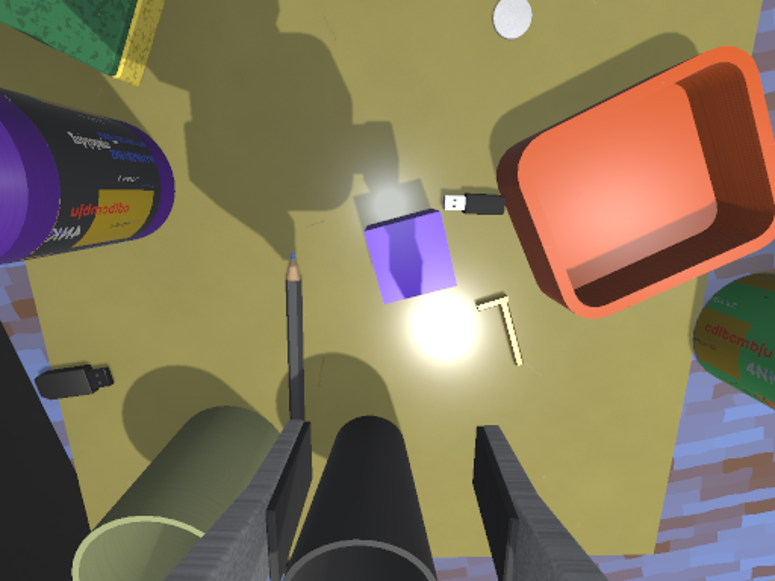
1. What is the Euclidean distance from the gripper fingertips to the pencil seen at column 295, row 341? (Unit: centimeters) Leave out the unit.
13.3
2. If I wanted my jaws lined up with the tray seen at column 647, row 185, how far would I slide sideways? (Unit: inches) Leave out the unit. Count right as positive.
5.8
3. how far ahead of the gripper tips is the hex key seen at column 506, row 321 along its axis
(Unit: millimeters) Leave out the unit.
125
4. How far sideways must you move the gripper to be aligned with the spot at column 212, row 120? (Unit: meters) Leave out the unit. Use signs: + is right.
-0.104
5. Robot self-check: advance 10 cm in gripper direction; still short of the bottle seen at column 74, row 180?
no
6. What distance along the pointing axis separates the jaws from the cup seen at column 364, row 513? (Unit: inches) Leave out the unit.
1.5
